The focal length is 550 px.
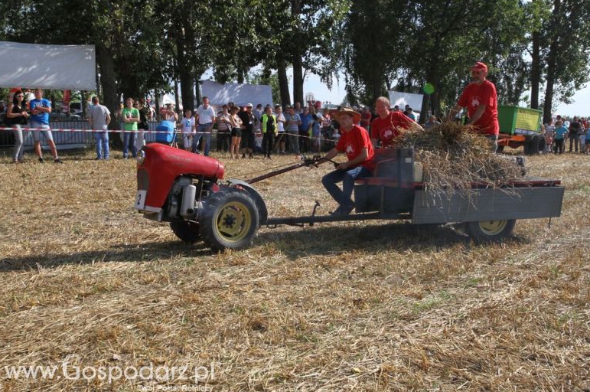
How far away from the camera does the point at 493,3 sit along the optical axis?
1044 inches

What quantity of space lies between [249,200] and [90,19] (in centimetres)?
1117

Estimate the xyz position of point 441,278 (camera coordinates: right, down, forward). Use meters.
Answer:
(1.32, 0.74, 4.97)

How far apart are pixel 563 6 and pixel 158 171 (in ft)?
103

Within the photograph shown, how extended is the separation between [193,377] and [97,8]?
13.3 m

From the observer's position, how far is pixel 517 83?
144ft

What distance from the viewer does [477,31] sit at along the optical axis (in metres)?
28.3

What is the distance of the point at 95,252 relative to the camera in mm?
5832

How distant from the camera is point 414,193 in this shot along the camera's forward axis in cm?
606

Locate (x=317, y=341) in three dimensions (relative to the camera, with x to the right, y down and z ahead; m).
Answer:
(0.15, 0.95, 3.62)

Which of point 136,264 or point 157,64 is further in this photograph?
point 157,64

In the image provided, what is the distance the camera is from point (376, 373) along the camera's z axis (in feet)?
10.6

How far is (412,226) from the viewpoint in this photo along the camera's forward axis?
23.7 ft

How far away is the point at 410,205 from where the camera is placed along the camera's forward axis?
6.30 metres

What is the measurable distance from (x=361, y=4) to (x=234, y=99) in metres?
11.2

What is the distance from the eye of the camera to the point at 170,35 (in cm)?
1868

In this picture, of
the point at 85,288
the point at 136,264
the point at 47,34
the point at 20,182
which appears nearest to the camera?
the point at 85,288

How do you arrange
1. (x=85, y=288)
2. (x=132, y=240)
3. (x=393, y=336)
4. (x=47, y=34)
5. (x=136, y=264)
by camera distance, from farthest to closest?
(x=47, y=34)
(x=132, y=240)
(x=136, y=264)
(x=85, y=288)
(x=393, y=336)

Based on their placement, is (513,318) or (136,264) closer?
(513,318)

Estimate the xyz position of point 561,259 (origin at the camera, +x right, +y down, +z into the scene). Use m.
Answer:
(2.70, 0.65, 5.59)

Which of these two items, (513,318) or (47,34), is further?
(47,34)

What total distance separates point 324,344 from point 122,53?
14276mm

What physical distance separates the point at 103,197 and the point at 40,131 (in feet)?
15.6
